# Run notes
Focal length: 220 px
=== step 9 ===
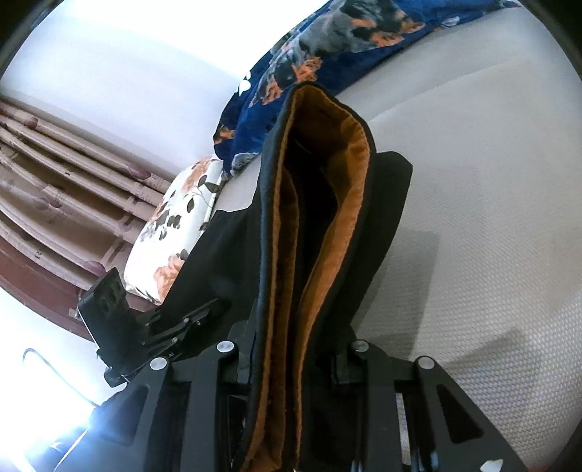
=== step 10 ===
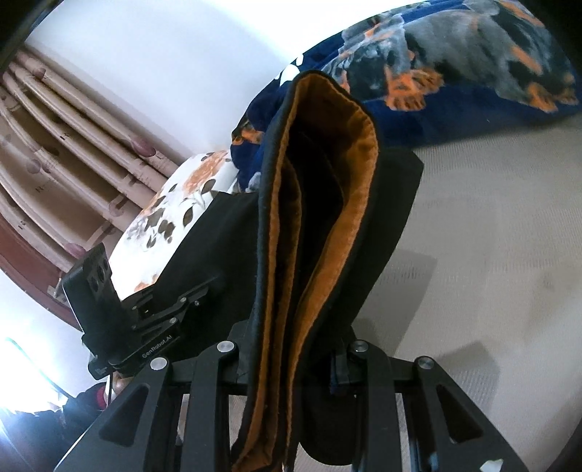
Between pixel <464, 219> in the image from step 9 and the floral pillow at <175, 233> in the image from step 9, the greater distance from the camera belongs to the floral pillow at <175, 233> in the image from step 9.
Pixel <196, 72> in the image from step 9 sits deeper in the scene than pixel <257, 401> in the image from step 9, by 41.3 centimetres.
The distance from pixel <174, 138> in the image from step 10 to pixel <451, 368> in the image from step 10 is 101.8 centimetres.
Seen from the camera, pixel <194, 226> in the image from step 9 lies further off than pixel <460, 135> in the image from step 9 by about 52.0 centimetres.
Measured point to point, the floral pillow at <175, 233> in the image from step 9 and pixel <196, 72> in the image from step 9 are 52.4 centimetres apart.
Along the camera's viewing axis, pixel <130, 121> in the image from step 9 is 67.3 centimetres out.
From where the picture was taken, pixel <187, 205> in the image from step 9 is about 68.5 centimetres away.
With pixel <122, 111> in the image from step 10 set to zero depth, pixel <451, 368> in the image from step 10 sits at -54.4 centimetres.
